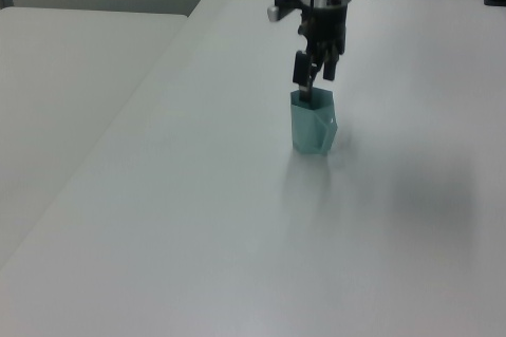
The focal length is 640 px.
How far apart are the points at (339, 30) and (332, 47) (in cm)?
5.0
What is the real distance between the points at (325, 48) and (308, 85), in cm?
6.9
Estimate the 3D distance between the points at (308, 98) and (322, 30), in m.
0.128
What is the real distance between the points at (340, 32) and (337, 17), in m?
0.031
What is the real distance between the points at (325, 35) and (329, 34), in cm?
0.5
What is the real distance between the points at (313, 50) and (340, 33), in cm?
5.3
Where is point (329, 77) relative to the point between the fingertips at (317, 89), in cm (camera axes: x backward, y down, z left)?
-2.4, -2.4, -2.7
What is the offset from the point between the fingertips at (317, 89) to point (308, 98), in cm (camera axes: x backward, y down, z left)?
4.0, 2.1, 2.4
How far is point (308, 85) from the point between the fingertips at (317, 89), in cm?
6.1
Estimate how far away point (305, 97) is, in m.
1.139
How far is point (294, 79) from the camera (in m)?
1.114
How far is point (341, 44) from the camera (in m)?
1.177
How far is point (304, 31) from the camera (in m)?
1.102
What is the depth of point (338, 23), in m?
1.077
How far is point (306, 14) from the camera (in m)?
1.082
